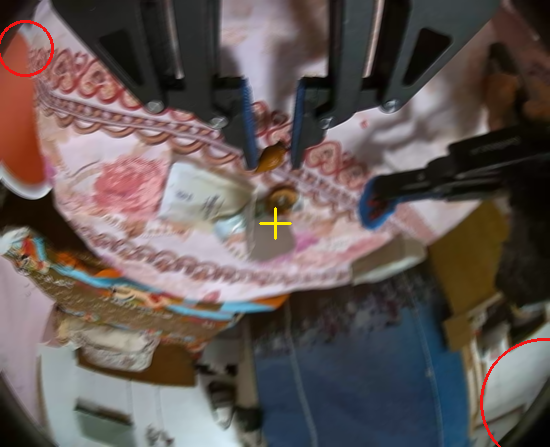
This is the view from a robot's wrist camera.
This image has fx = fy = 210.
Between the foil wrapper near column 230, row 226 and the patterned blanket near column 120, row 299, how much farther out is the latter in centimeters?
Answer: 52.3
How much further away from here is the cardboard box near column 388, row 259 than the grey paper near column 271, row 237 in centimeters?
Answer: 14.5
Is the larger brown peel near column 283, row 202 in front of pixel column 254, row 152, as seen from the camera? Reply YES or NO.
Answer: NO
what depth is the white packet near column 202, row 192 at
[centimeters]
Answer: 15.3
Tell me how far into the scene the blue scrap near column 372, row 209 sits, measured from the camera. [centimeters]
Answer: 14.4
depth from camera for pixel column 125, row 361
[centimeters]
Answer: 121.5
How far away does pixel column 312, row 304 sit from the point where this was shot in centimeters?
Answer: 109.2
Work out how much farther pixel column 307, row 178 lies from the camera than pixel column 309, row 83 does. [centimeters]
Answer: 10.0
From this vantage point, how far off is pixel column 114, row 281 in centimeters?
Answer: 48.6
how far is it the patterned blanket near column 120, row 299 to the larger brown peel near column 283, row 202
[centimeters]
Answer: 95.1
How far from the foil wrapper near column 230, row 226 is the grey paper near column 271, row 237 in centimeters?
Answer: 4.0
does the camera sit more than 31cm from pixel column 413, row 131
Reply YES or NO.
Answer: NO
